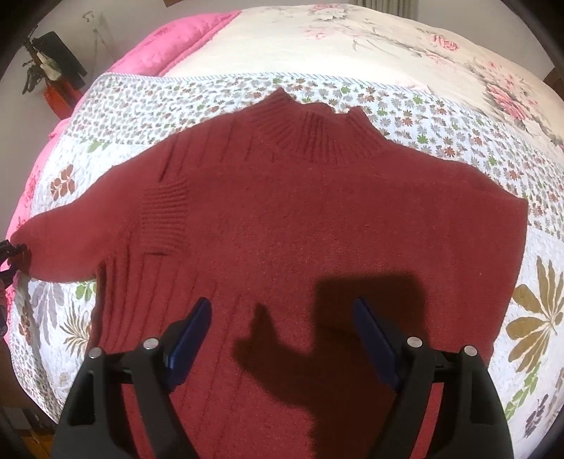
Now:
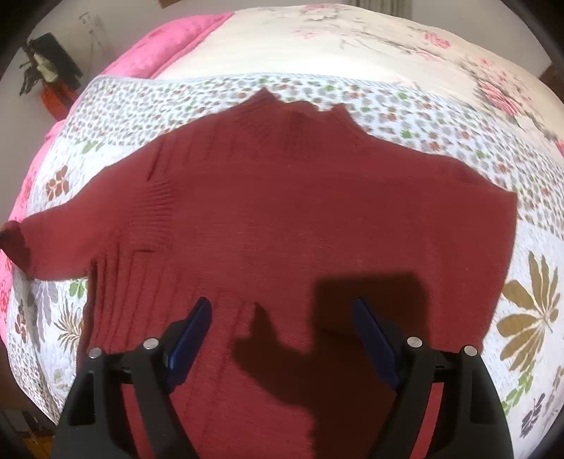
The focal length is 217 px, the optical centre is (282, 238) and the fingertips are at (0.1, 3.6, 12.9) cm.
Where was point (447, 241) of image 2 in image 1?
[462, 246]
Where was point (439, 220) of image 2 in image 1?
[455, 226]
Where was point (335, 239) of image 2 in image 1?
[356, 244]
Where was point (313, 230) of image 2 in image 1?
[334, 234]
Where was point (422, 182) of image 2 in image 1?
[439, 187]
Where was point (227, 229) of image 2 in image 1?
[246, 232]
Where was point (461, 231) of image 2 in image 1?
[475, 236]
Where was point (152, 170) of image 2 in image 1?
[164, 170]
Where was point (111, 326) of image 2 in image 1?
[121, 331]
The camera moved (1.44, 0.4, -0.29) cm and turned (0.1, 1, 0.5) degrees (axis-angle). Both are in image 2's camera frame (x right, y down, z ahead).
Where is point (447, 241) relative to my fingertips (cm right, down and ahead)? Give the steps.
Same point in image 1: (462, 246)
Lens distortion: too large to triangulate
Estimated depth ≈ 14.9 cm
Right of the camera ≈ 14.5 cm
Down from the camera ≈ 0.2 cm
Offset = (right, down, depth) - fingertips = (14.5, 0.2, 14.9) - (0.1, 3.6, 12.9) = (14.4, -3.4, 2.0) cm
Is that point where the fingertips would close? no
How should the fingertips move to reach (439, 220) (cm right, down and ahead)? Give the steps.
Same point in image 1: (455, 226)
Lens distortion: too large to triangulate
Estimated depth ≈ 15.6 cm
Right of the camera ≈ 14.1 cm
Down from the camera ≈ -1.6 cm
Offset = (right, down, depth) - fingertips = (14.1, -1.6, 15.6) - (0.1, 3.6, 12.9) = (14.0, -5.2, 2.7) cm
Is that point where the fingertips would close? no
